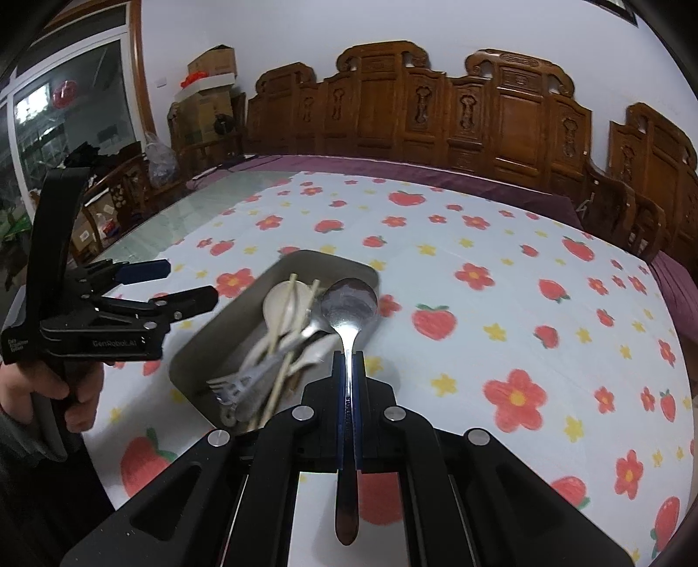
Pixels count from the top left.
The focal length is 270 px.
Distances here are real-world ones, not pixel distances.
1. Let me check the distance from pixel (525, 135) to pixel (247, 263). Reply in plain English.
The distance is about 1.19 m.
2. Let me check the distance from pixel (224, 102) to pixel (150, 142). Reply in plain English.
The distance is about 0.62 m.
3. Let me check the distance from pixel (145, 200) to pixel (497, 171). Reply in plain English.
The distance is about 1.73 m.
